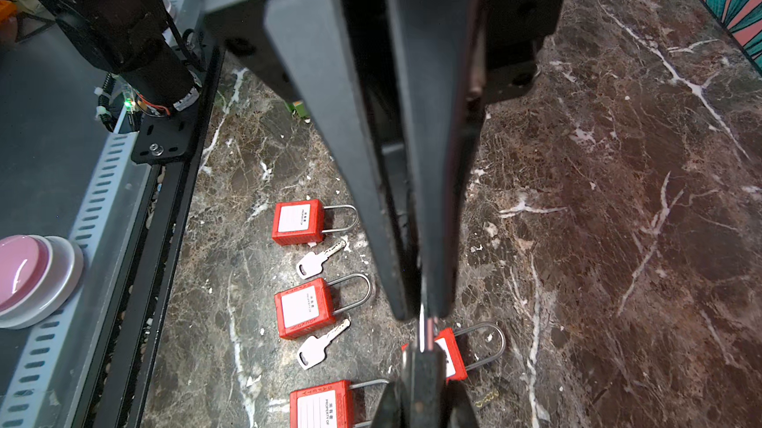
<question>how far should the hand go to the side and up or down to be in front of the key near <426, 335>
In mm, please. Just the number. Positive means right and up.</question>
<answer>[3, 28]</answer>
<question>The key near <426, 335> is how far from the camera, in mm? Just the number.</question>
<answer>79</answer>
